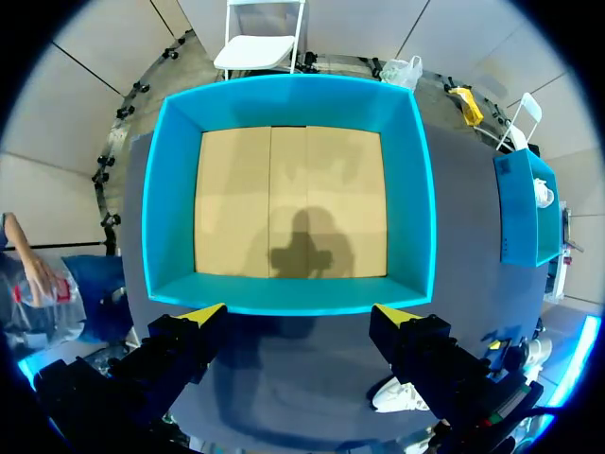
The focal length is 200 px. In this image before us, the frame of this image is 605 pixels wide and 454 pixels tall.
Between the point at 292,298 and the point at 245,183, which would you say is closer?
the point at 292,298

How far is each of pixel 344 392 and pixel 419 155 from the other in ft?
1.62

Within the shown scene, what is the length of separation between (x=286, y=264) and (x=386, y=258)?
181 mm

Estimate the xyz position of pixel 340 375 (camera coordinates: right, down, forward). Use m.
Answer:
(0.086, 0.309, 0.344)

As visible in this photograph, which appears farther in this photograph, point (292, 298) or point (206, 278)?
point (206, 278)

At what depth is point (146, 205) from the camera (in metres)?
0.20

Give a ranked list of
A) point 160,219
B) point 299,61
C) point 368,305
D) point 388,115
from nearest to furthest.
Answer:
point 368,305 < point 160,219 < point 388,115 < point 299,61

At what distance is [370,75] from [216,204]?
160.3 centimetres

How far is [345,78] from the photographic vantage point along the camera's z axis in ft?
0.68

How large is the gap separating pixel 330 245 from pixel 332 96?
0.802ft

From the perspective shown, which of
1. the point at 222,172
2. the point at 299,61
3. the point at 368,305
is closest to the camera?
the point at 368,305

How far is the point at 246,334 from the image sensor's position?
13.49 inches

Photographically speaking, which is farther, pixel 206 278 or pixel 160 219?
pixel 206 278

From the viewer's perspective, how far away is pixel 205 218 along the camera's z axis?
338 mm

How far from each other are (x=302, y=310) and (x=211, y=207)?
24.8 centimetres

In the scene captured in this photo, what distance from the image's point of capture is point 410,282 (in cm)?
25.3

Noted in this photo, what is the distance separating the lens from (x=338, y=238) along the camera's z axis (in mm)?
340

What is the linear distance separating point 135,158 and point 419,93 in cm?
189.5

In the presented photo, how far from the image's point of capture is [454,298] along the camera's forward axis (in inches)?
13.63

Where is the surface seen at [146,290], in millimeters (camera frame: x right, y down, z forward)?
(-350, 135, 341)

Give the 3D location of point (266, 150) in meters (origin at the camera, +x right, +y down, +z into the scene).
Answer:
(-0.063, -0.146, 0.338)

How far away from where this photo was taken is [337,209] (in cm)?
34.0

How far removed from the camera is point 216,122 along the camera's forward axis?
0.31 metres
